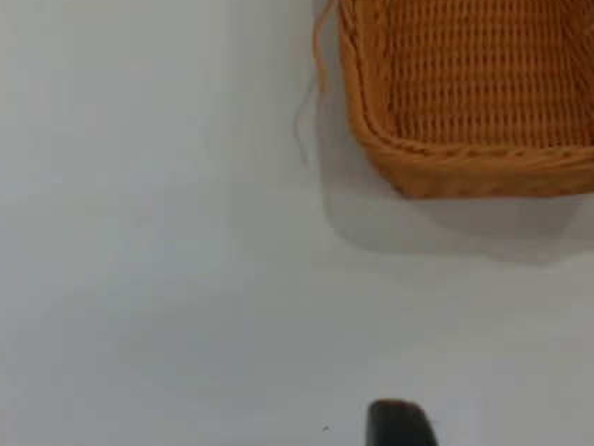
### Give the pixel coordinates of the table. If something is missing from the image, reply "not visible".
(72, 255)

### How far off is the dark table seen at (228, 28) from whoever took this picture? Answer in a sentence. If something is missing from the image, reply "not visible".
not visible

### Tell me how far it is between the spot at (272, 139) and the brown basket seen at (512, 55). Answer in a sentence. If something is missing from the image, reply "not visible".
In the real scene, the spot at (272, 139) and the brown basket seen at (512, 55) are separated by 17.5cm, point to point.

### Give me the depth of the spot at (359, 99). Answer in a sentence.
The distance from the camera to the spot at (359, 99) comes out to 48.2cm.

